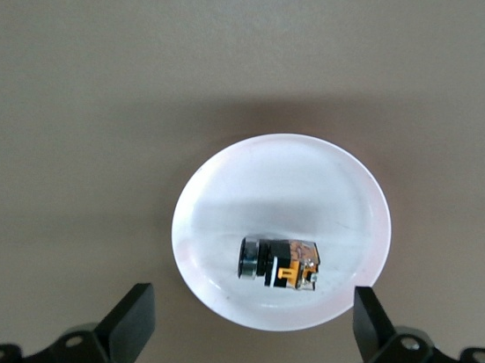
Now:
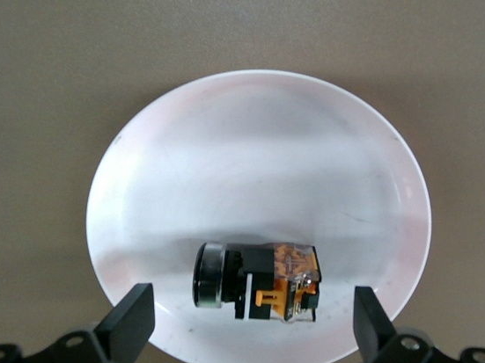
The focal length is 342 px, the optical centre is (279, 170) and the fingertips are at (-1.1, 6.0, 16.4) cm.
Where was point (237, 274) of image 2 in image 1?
[267, 257]
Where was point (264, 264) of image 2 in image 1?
[284, 253]
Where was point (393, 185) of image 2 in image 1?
[368, 206]
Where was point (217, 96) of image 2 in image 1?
[259, 145]
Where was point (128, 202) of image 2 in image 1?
[196, 209]
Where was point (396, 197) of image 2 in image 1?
[370, 213]
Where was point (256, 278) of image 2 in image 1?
[280, 260]
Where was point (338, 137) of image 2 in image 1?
[334, 174]
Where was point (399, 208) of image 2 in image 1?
[371, 220]
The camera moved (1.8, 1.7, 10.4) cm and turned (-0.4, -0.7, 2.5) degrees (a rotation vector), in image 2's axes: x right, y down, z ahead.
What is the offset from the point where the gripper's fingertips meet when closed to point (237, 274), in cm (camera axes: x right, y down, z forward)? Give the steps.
Same point in image 1: (267, 257)
Lens distortion: small
Without the rotation = (267, 257) rotated by (0.4, 0.7, -2.5) degrees = (275, 255)
Shift in x = 275 − 237 = 38 px
Pixels from centre = 275 − 279 = -4 px
Depth = (focal length × move right − pixels from centre × move ahead) / shift = (342 × 1.8 − (-4) × 10.4) / 38 = (615.6 − (-41.6)) / 38 = 657.2 / 38 = 17.3 cm
Right of the camera = (x − centre x) × depth / focal length = (237 − 279) × 17.3 / 342 = -2.1 cm
Down from the camera = (y − centre y) × depth / focal length = (274 − 170) × 17.3 / 342 = 5.3 cm
From the fingertips = (right, down, depth) − fingertips = (-2.1, 5.3, 17.3) − (-1.1, 6.0, 16.4) = (-1.0, -0.7, 0.9) cm
Would the fingertips close on that exact spot? maybe
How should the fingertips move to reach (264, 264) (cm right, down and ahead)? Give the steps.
Same point in image 1: (284, 253)
Lens distortion: small
Without the rotation = (284, 253) rotated by (0.4, 0.7, -2.5) degrees = (292, 250)
Shift in x = 292 − 264 = 28 px
Pixels from centre = 292 − 279 = 13 px
Depth = (focal length × move right − pixels from centre × move ahead) / shift = (342 × 1.8 − 13 × 10.4) / 28 = (615.6 − 135.2) / 28 = 480.4 / 28 = 17.2 cm
Right of the camera = (x − centre x) × depth / focal length = (264 − 279) × 17.2 / 342 = -0.8 cm
Down from the camera = (y − centre y) × depth / focal length = (264 − 170) × 17.2 / 342 = 4.7 cm
From the fingertips = (right, down, depth) − fingertips = (-0.8, 4.7, 17.2) − (-1.1, 6.0, 16.4) = (0.3, -1.3, 0.8) cm
Would the fingertips close on that exact spot? maybe
